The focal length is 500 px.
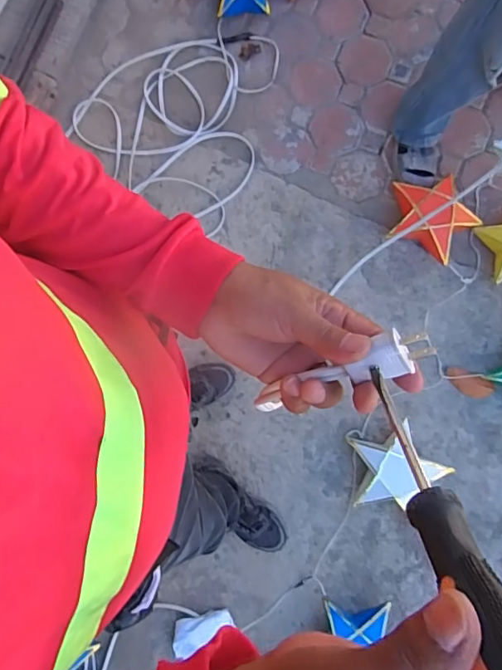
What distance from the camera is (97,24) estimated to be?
157.1 centimetres

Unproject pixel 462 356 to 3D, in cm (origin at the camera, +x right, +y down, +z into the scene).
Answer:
(61.8, 6.0, 149.3)

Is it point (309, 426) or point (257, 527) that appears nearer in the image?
point (257, 527)

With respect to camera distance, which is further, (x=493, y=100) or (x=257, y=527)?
(x=493, y=100)

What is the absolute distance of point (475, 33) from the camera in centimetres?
100.0

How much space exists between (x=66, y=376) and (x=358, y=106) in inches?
60.89

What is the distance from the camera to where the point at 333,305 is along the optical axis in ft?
1.137

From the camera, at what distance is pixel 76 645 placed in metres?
0.287

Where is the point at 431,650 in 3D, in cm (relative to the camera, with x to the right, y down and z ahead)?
(6.0, 10.5, 17.5)

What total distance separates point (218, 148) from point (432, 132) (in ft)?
2.019

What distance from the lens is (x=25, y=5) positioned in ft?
5.176

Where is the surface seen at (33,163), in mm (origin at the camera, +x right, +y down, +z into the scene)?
(-147, -116, 328)

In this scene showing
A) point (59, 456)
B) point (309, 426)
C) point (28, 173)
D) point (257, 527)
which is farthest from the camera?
point (309, 426)

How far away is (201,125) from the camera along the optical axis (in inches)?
59.13

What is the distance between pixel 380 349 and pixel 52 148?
0.255 m

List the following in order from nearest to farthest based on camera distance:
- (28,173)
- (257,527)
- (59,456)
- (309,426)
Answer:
(59,456) < (28,173) < (257,527) < (309,426)

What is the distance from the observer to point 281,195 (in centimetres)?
149.5

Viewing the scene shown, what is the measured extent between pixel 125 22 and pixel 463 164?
116.6cm

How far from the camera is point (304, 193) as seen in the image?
150.3 centimetres

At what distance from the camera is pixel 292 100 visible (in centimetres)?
154.8

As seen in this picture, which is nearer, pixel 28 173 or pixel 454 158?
pixel 28 173

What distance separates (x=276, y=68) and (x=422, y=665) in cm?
168.4

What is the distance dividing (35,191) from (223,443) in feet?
3.992
